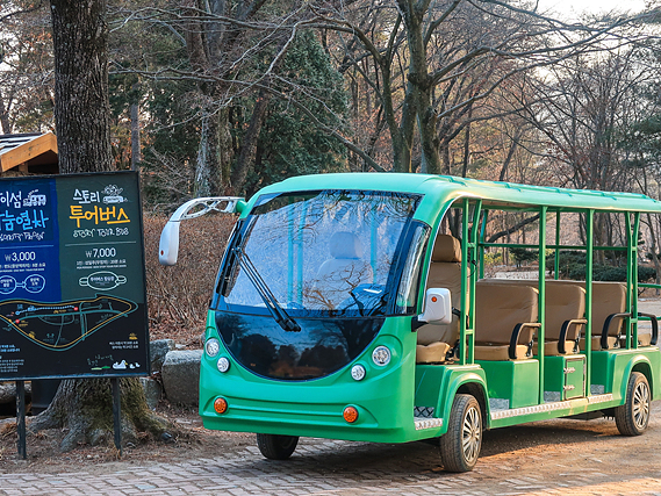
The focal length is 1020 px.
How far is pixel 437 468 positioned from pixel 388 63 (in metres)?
9.69

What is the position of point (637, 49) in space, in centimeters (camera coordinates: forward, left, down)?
(1501, -451, -292)

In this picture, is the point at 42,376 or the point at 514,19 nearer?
the point at 42,376

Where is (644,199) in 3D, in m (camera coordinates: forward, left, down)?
(10.90, -3.35, -0.52)

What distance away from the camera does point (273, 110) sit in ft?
104

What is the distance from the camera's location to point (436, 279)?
918 centimetres

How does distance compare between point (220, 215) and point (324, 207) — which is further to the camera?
point (220, 215)

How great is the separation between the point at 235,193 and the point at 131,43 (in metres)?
5.65

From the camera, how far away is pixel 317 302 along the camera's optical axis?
7.98m

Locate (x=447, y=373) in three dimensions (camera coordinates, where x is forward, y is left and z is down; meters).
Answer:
(8.01, -0.92, 0.99)

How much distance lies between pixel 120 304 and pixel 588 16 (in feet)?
32.2

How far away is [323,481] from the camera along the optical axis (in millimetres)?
7976

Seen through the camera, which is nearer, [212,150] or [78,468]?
[78,468]

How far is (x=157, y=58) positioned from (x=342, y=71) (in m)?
7.78

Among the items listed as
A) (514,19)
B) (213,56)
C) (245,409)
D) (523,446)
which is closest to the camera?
(245,409)

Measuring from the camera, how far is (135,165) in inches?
704

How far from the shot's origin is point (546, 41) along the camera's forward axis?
15.3m

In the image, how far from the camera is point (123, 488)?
7636 millimetres

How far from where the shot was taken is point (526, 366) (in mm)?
9059

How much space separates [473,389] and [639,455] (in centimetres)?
203

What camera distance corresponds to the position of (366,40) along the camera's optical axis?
15879 mm

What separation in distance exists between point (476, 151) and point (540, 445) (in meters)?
36.8

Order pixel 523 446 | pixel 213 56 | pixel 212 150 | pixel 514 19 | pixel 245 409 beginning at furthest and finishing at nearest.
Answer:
1. pixel 212 150
2. pixel 213 56
3. pixel 514 19
4. pixel 523 446
5. pixel 245 409
